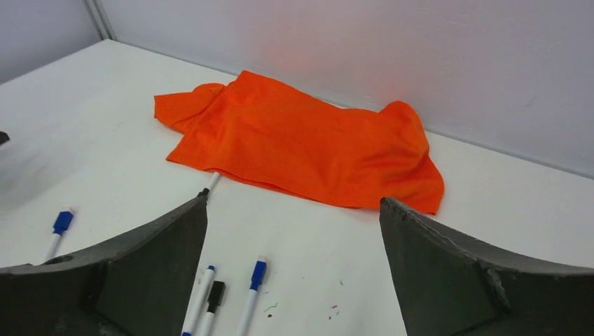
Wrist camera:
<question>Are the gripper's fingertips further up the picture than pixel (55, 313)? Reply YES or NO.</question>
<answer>YES</answer>
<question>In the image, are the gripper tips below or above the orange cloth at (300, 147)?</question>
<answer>below</answer>
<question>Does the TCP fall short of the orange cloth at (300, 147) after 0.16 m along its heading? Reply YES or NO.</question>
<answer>YES</answer>
